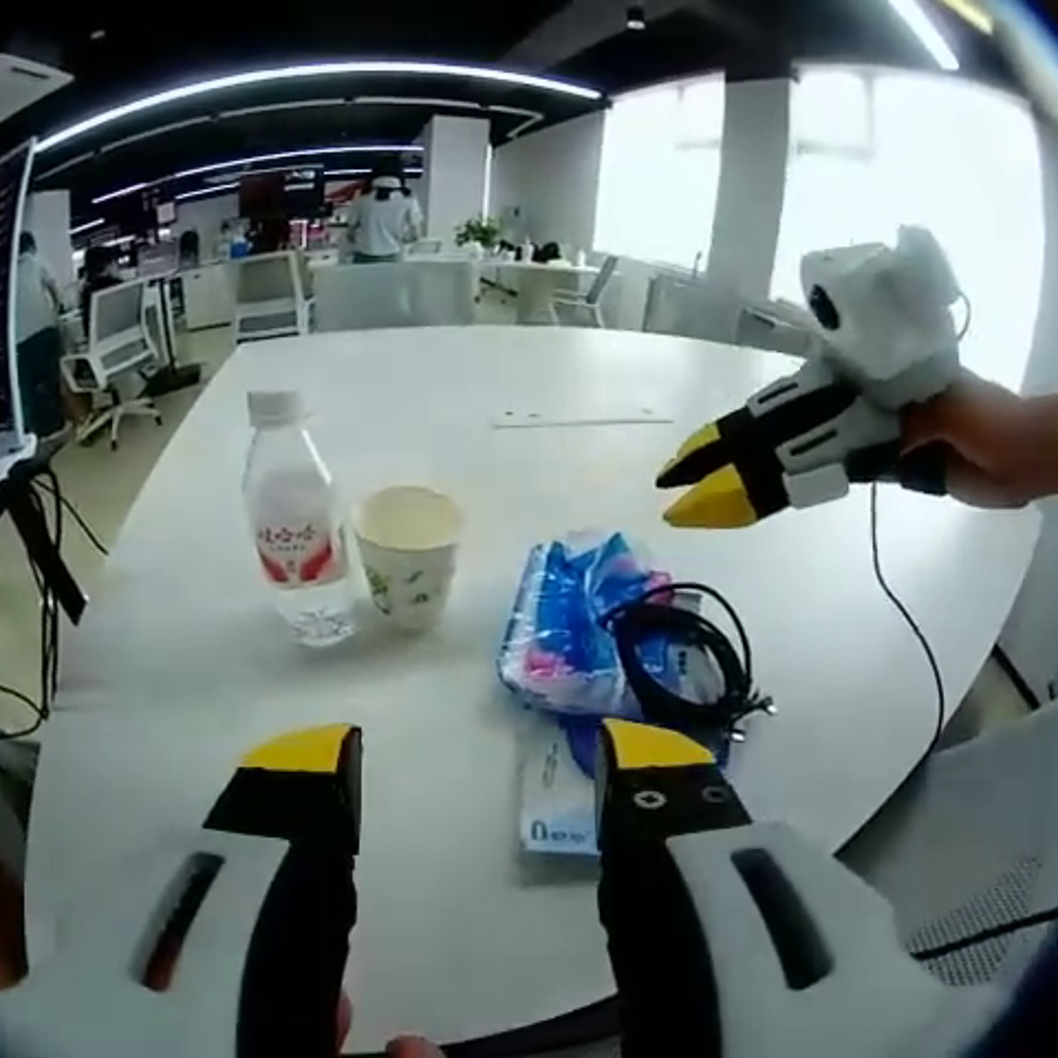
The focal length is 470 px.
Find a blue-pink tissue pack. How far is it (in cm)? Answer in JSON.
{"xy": [567, 618], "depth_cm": 29.4}
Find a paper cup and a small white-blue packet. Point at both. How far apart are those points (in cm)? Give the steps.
Paper cup: pixel (406, 554), depth ~ 26.6 cm
Small white-blue packet: pixel (558, 799), depth ~ 21.2 cm
Offset in the image plane ~ 15.2 cm
Depth offset = 26.6 - 21.2 = 5.4 cm
Total distance = sqrt(offset in the image plane**2 + depth offset**2) = sqrt(15.2**2 + 5.4**2) = 16.1 cm
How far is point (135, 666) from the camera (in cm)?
25.8
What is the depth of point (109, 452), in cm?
209.2
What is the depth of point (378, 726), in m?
0.254
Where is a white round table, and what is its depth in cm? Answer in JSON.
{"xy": [490, 378], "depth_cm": 75.7}
